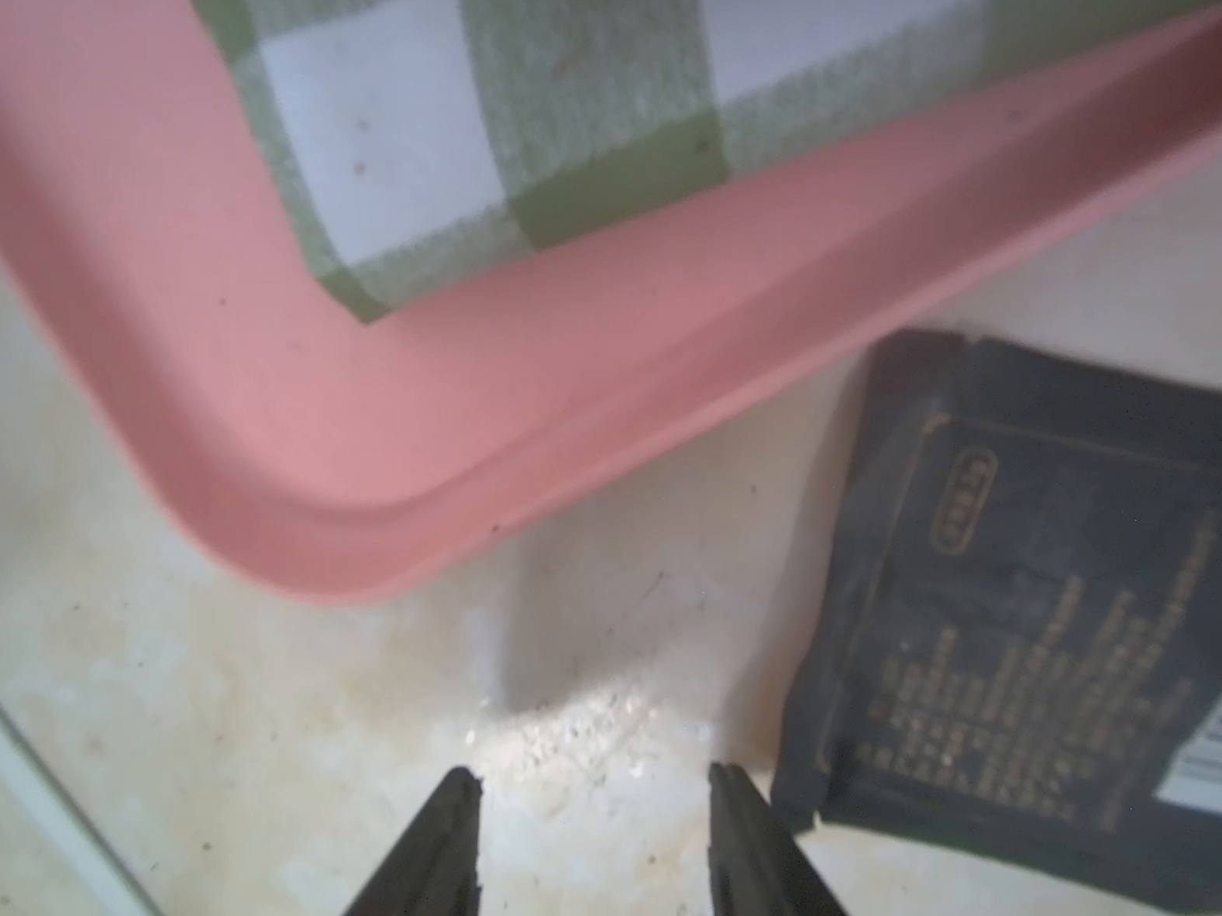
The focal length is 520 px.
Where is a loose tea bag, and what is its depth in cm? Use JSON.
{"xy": [1055, 631], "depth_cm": 7.6}
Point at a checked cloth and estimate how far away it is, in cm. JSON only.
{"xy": [509, 106], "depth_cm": 5.7}
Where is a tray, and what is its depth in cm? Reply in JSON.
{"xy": [429, 404], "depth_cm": 8.4}
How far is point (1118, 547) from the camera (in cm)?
7.2
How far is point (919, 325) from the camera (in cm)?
7.3
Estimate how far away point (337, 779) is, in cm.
11.2
